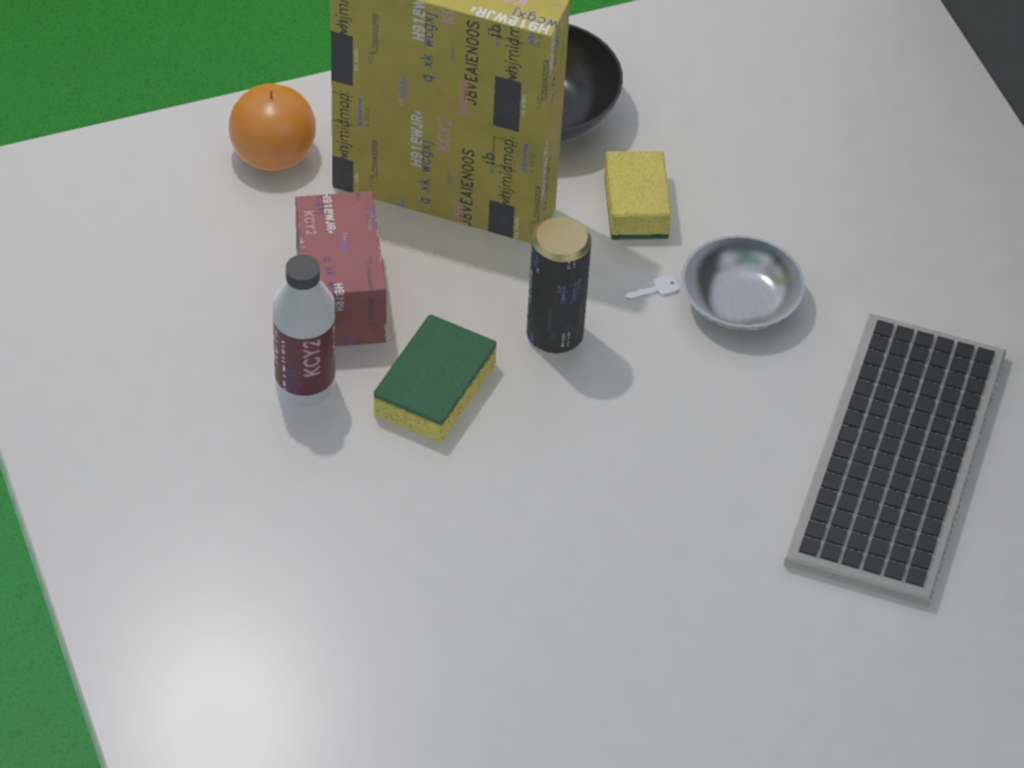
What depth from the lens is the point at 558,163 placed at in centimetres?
289.3

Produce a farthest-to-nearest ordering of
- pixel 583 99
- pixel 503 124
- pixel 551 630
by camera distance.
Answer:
pixel 583 99 → pixel 503 124 → pixel 551 630

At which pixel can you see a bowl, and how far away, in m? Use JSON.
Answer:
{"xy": [742, 282], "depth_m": 2.885}

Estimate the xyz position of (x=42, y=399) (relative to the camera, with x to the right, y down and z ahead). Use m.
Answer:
(-0.420, 0.014, 2.768)

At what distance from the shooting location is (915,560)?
2.667 m

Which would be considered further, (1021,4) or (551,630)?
(1021,4)

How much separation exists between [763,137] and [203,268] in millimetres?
566

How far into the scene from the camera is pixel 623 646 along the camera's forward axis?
261.8cm

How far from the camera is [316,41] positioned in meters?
4.437

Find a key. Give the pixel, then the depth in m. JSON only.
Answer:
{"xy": [659, 287], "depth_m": 2.877}

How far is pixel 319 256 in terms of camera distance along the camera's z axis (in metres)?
2.791

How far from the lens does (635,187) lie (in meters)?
2.916

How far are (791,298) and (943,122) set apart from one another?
0.301m

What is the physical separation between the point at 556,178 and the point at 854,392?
1.161 feet

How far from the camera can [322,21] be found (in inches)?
175.75

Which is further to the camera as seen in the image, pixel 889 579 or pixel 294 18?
pixel 294 18

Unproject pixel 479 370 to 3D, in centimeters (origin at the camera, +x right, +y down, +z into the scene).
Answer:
(-2.9, -1.2, 277.2)

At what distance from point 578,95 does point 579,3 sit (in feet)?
4.924

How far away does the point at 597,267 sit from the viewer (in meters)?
2.895
